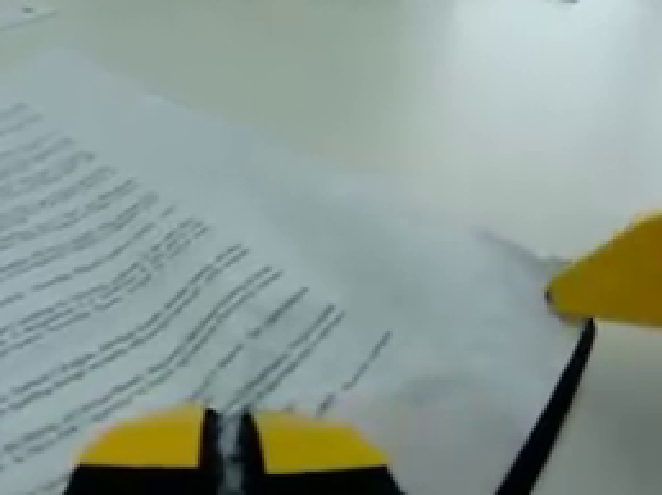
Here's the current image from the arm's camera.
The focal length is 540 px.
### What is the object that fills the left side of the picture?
It is a sheet of white paper with lines of printed text.

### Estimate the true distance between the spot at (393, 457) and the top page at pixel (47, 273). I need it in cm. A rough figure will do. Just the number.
11

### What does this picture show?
A printed white page lies on a pale surface, with yellow and black gripper parts at the bottom and right of the view.

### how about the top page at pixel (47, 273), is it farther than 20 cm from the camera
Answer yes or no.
No

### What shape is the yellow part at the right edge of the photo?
It tapers to a blunt, rounded point toward the left.

